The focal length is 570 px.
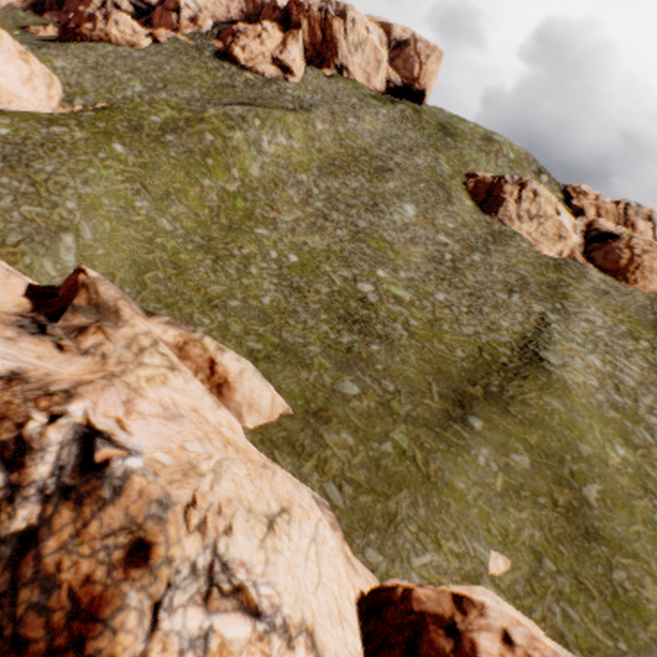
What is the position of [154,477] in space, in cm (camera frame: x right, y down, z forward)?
(-363, 303, 1218)

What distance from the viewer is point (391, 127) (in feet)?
248

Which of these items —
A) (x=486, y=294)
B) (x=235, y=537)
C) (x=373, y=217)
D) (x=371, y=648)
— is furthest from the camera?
(x=373, y=217)

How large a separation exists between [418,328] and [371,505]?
1773 centimetres

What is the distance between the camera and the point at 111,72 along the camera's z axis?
2497 inches

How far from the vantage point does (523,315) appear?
4421 cm

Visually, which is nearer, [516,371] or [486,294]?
[516,371]

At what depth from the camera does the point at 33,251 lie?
2754 cm

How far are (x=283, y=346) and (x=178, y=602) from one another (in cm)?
2089

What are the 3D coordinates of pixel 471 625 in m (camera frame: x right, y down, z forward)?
(3.23, 6.65, 13.91)

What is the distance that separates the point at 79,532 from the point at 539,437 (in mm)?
24066

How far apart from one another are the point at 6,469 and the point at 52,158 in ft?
92.2

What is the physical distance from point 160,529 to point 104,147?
33266 mm

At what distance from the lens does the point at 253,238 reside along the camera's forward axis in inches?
1627

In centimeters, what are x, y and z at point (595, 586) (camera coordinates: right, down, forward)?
(986, 940, 2273)

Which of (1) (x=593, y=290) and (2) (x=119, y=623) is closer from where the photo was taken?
(2) (x=119, y=623)

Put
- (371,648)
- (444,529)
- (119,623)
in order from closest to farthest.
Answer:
(119,623) → (371,648) → (444,529)

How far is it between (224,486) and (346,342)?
20964 mm

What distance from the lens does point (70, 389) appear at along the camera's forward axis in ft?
44.1

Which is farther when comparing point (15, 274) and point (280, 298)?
point (280, 298)

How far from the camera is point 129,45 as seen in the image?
70.7m

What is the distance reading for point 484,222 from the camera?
6147cm

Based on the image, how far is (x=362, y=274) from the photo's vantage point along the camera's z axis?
42697mm
